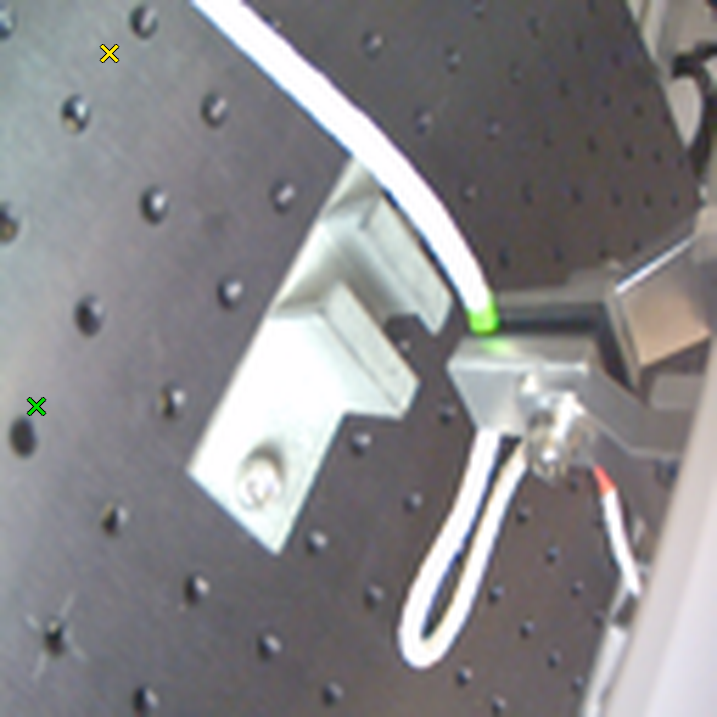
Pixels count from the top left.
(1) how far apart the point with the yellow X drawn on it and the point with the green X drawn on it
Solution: Measured point to point, the point with the yellow X drawn on it and the point with the green X drawn on it are 0.063 m apart.
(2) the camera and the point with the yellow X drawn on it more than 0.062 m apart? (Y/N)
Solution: Y
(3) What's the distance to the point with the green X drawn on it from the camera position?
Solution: The distance between the lens and the point with the green X drawn on it is 0.116 m.
